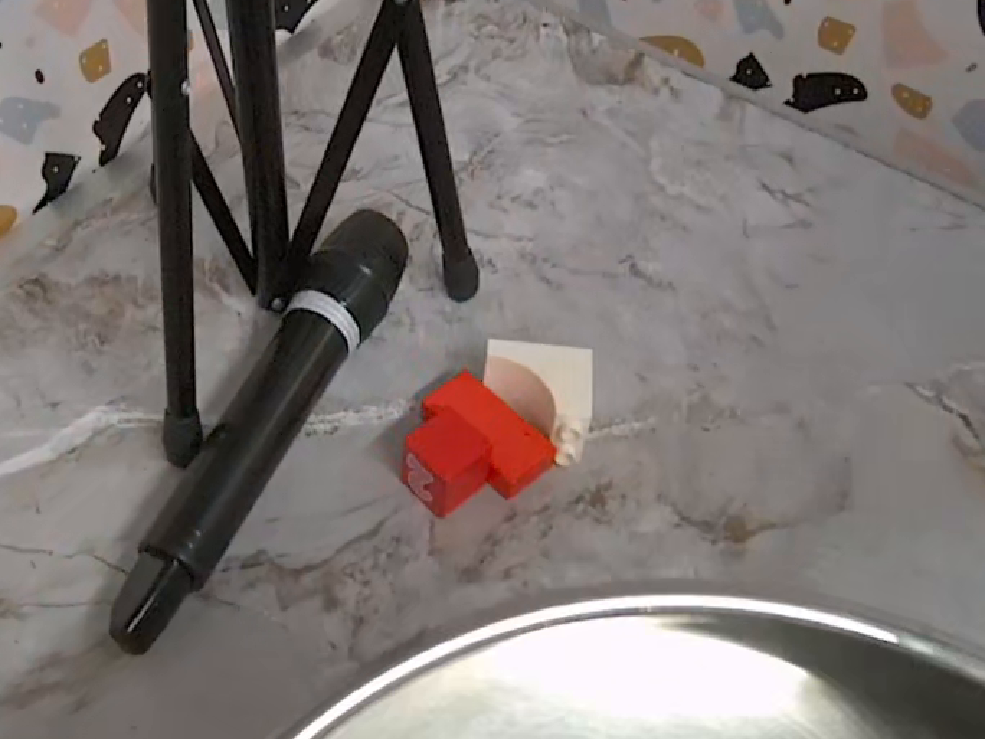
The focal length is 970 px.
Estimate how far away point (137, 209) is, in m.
0.537
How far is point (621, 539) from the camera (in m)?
0.422
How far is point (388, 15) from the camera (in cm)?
37.6
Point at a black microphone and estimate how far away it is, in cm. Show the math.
Position in the image: (346, 290)
Opposite edges: (119, 645), (390, 219)
Apparent span = √((390 − 119)² + (645 − 219)²) = 505 px
True span ≈ 22.9 cm
Depth = focal length × true span / apparent span = 970 × 22.9 / 505 = 44.0 cm
